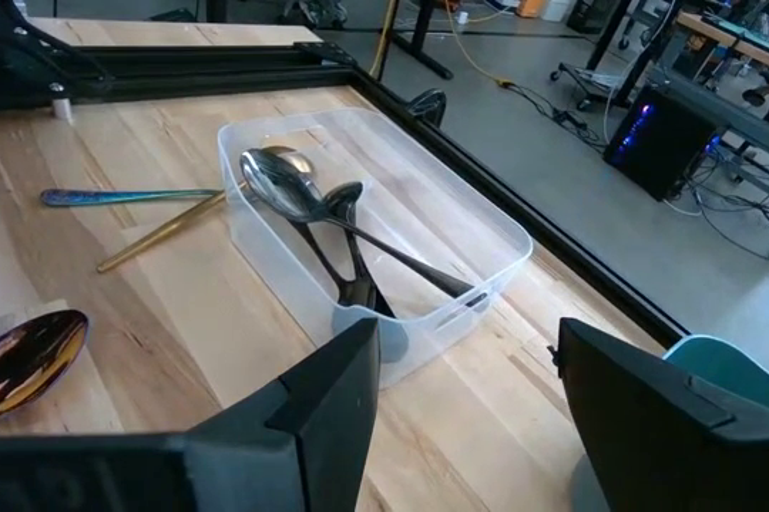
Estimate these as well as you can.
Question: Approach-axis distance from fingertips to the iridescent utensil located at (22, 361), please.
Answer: Approx. 9.0 cm

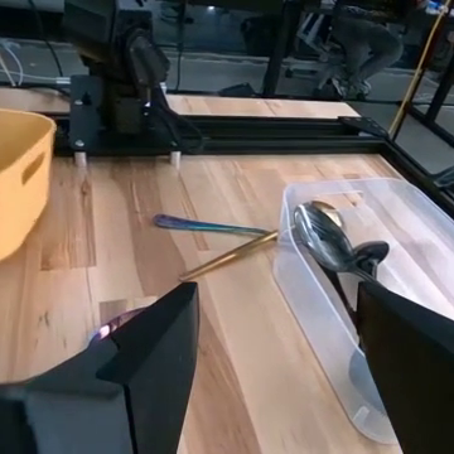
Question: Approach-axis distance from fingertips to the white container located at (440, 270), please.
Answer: Approx. 27.9 cm

